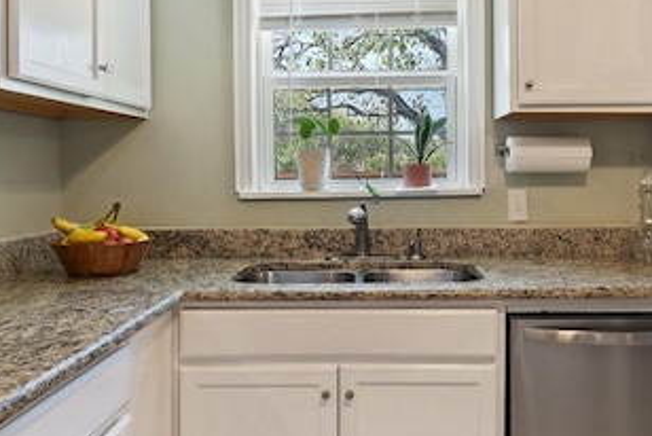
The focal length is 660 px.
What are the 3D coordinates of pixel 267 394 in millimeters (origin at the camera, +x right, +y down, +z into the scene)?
(-149, 472, 1852)

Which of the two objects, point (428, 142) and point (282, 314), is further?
point (428, 142)

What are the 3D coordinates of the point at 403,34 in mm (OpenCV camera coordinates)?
(303, -709, 2501)

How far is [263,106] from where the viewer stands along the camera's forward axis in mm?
2554

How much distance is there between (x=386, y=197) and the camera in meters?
2.44

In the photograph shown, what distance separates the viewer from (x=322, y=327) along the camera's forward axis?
1828 millimetres

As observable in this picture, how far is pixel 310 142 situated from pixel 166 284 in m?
0.86

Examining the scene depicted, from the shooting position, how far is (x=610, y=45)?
1.97 metres

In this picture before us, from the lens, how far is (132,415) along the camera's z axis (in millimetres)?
1600

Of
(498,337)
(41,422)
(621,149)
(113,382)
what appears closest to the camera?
(41,422)

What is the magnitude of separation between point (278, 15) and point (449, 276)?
1161mm

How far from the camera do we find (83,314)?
62.1 inches

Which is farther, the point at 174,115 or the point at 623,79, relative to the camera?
the point at 174,115

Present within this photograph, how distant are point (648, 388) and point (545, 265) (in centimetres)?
53

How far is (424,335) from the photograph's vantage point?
1.80m

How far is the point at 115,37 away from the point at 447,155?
124 cm

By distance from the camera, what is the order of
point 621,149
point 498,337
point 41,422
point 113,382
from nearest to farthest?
point 41,422, point 113,382, point 498,337, point 621,149

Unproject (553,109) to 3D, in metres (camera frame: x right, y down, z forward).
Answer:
(0.73, -0.35, 2.03)

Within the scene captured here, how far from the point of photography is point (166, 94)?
250cm

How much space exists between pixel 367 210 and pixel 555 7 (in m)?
0.95

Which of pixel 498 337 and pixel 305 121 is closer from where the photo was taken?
pixel 498 337

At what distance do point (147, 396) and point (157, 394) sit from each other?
7 cm

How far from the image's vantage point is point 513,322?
1776mm
